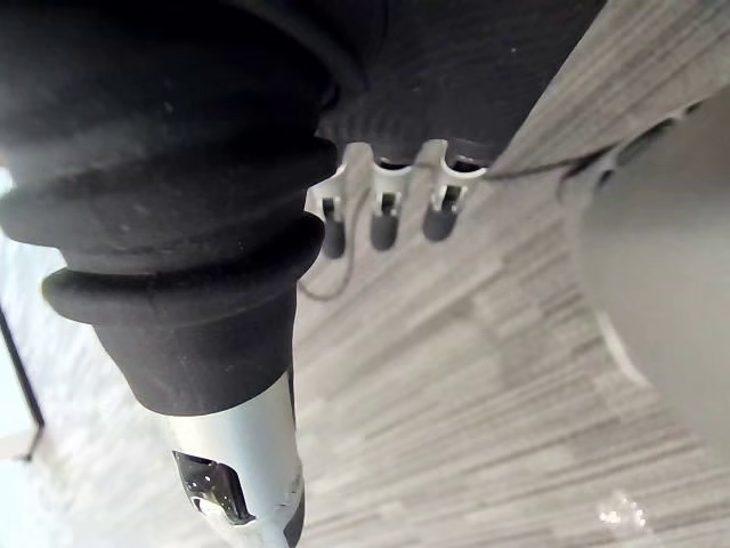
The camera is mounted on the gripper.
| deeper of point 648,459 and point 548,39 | point 648,459 |
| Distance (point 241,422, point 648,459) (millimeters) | 646 |
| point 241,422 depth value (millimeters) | 67 |
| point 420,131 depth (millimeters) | 97 |
